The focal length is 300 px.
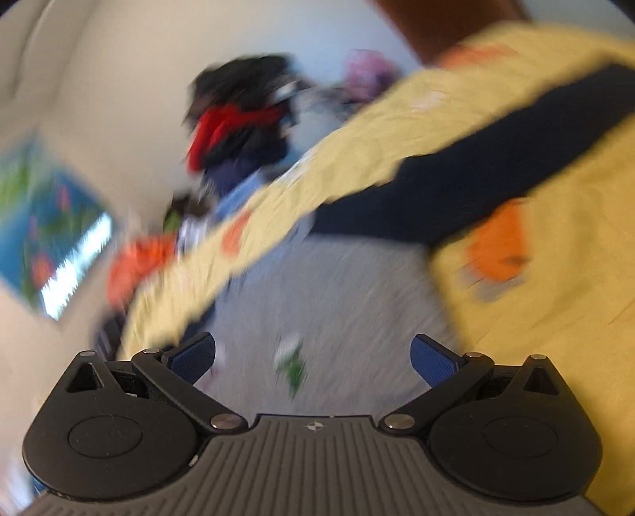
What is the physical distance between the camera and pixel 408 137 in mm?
354

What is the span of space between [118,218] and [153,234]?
0.530 m

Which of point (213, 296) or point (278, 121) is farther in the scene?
point (278, 121)

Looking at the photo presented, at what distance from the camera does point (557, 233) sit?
0.139 metres

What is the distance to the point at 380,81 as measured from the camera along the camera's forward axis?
160.4 centimetres

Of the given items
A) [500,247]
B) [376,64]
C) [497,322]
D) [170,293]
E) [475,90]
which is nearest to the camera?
[497,322]

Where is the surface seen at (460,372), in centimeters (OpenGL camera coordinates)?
(4.4, -3.2, -7.6)

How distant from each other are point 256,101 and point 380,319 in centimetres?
178.9

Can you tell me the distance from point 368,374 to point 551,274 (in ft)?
0.440

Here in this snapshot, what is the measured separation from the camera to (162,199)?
2778mm

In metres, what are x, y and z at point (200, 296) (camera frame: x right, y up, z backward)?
(-0.219, -0.059, -0.540)

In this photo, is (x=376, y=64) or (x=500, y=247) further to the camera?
(x=376, y=64)

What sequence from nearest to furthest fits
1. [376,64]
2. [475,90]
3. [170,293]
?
[475,90] → [170,293] → [376,64]

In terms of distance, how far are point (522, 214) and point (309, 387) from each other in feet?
0.667

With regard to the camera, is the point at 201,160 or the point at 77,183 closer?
the point at 201,160

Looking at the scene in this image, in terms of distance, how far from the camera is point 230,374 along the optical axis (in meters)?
0.304

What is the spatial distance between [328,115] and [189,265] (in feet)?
4.427

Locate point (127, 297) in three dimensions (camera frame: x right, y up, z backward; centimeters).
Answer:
(-65.7, -11.2, -88.8)

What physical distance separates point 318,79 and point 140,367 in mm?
2327

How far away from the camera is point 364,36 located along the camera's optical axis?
1.632 metres

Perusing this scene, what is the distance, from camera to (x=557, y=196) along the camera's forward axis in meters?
0.150

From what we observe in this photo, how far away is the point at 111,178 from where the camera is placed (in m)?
2.377

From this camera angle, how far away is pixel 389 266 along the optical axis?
23.2 cm
